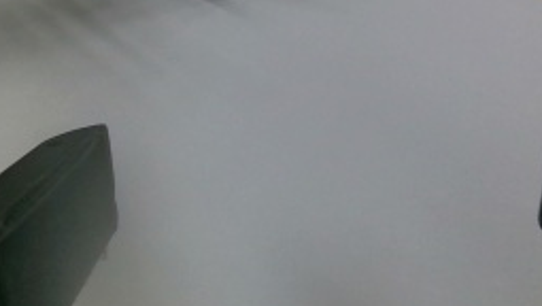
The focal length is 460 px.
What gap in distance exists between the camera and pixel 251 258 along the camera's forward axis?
0.207 metres

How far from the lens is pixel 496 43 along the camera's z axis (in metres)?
0.315

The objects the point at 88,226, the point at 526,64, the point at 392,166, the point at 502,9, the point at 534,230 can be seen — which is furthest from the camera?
the point at 502,9

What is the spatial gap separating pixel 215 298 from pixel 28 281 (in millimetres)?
135

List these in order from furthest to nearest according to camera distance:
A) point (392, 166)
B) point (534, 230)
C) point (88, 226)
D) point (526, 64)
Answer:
point (526, 64) > point (392, 166) > point (534, 230) > point (88, 226)

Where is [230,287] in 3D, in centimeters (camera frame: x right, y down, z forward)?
(-1.6, 5.5, 19.7)

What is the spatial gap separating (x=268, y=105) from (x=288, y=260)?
111 mm

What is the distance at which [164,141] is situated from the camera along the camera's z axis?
0.268m

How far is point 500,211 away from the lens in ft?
0.695

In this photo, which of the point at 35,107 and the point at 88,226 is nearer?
the point at 88,226

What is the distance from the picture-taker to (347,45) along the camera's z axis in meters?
0.328

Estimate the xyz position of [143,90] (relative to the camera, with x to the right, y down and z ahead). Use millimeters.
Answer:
(-84, -42, 307)

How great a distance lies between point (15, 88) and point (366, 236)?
26.0 cm

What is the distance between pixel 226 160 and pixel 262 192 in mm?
32

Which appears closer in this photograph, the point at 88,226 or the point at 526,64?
the point at 88,226

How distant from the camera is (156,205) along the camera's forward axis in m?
0.234

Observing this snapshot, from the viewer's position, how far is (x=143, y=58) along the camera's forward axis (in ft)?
1.108

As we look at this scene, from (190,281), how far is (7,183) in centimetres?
13.9

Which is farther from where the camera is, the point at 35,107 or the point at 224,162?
the point at 35,107

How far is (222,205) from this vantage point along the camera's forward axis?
0.230 m

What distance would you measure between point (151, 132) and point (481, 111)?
0.193 metres

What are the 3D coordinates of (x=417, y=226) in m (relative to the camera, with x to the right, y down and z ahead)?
(0.067, 0.033, 0.211)

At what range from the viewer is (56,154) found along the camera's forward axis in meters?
0.080
